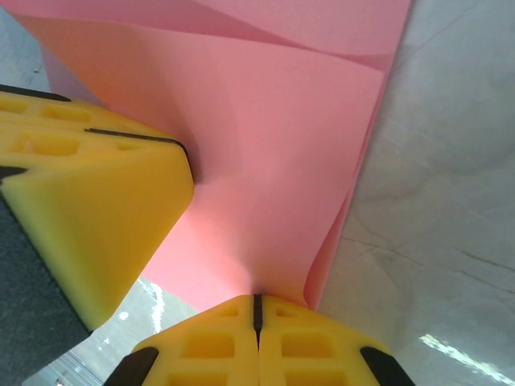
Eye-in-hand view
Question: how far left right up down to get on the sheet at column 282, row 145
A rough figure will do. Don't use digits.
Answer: right: four millimetres and up: fifty-two millimetres

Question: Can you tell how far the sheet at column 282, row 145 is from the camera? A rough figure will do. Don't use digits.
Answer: sixty-six millimetres

